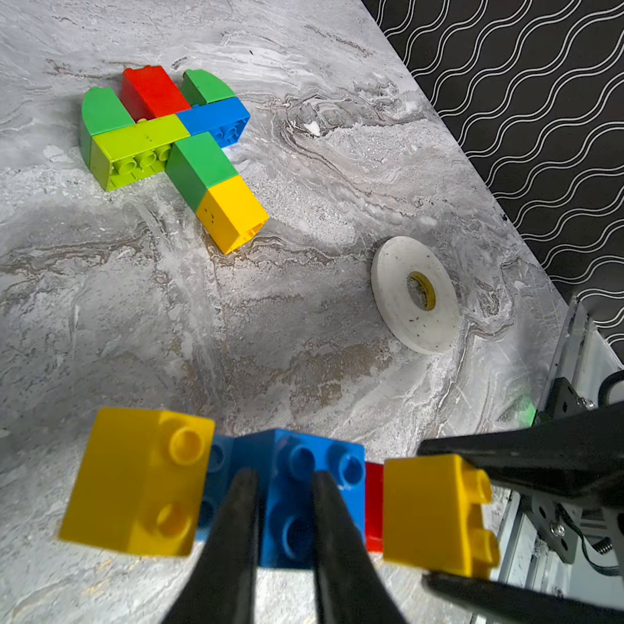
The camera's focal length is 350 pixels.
If both were identical tools, which would look smaller to this wrist camera, the white tape roll seen at [426, 328] or the yellow lego brick seen at [141, 475]?
the white tape roll
If the yellow lego brick seen at [141, 475] were exchanged with the blue brick seen at [287, 456], would the yellow lego brick seen at [141, 475] have to travel rightward in the camera's view?
yes
Which direction of camera yaw, left or right, would take the yellow lego brick seen at [141, 475] farther from the middle of the image?
right
Which direction, left or right, would the blue brick seen at [287, 456] need to go to end up on the other side of the white tape roll seen at [426, 328] as seen by the camera?
right
Which statement about distance from the camera is false: the white tape roll seen at [426, 328] is nearer or the blue brick seen at [287, 456] is nearer?
the white tape roll is nearer
Suppose the photo is turned upside down. Does the white tape roll seen at [426, 328] end up nearer the top than the blue brick seen at [287, 456]?
no
